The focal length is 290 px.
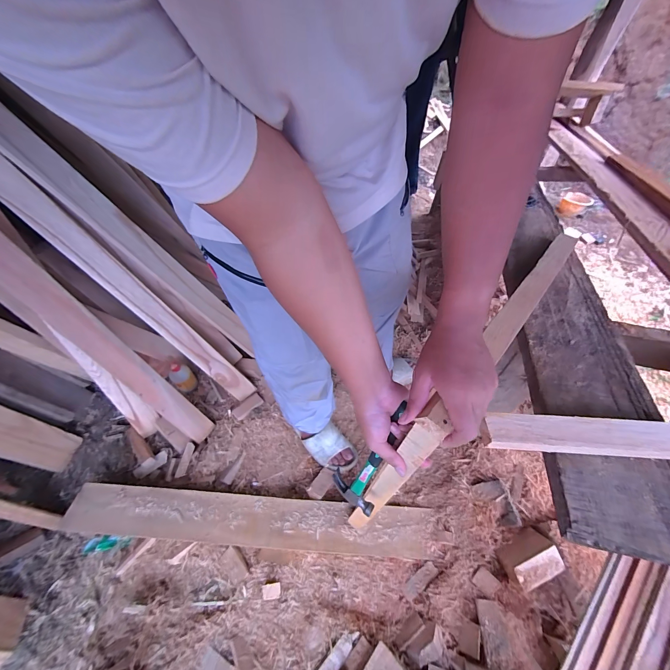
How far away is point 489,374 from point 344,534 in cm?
67.4

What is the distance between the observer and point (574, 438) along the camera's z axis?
35.6cm

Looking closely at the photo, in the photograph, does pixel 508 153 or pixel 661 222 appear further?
pixel 661 222

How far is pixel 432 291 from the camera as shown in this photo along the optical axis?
1497 mm

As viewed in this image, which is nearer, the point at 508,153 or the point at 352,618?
the point at 508,153

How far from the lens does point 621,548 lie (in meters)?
0.313

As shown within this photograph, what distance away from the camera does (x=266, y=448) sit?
0.972m

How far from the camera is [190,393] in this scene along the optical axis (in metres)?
1.086

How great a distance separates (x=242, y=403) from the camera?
1068 millimetres

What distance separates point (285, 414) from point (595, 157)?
1.289 m

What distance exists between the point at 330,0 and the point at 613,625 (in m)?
0.789

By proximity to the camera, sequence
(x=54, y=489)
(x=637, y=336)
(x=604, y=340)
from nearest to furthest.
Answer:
1. (x=604, y=340)
2. (x=637, y=336)
3. (x=54, y=489)

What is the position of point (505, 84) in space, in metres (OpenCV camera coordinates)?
(0.153, -0.225, 0.258)

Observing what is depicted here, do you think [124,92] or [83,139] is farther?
[83,139]

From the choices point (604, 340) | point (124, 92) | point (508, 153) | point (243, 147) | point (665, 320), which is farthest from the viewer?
point (665, 320)

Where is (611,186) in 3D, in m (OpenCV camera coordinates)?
(0.778, -0.419, 0.809)

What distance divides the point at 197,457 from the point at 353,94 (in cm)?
103.2

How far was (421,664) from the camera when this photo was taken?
60.3 centimetres

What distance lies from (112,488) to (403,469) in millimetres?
873

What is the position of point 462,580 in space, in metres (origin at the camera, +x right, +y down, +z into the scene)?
(0.304, 0.587, 0.687)

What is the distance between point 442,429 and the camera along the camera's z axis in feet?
1.098

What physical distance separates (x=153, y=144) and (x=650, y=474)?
60.2cm

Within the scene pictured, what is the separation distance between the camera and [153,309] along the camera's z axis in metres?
0.875
